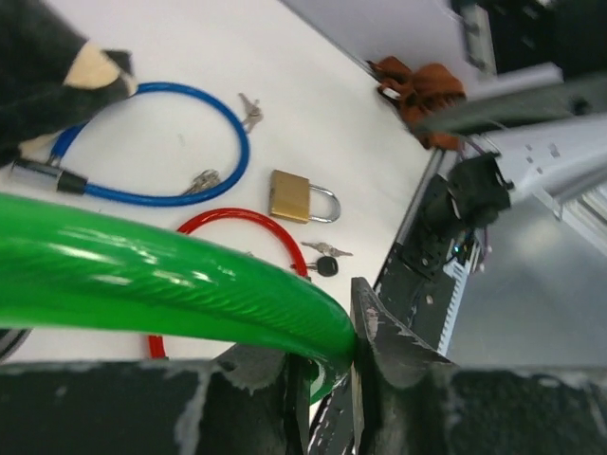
- how far away is the spot at pixel (x=460, y=206) from the camera in this shot
Measure in inches. Answer in JSON.
- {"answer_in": 21}
- What is the distance between the camera and the spot at pixel (x=57, y=161)? Measure in inches. Answer in JSON.
- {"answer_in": 17}
- Tell me if the spot at pixel (x=189, y=344) is beyond 36 inches from the camera. Answer in JSON.
- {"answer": false}
